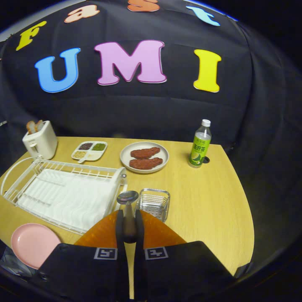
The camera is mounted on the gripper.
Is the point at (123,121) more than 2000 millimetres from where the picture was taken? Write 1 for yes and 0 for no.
0
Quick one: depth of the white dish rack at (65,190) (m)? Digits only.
0.384
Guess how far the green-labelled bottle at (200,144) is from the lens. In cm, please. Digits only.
47.0
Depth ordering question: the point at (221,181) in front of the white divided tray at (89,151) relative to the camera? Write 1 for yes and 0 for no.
1
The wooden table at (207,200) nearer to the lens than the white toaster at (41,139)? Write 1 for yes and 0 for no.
1
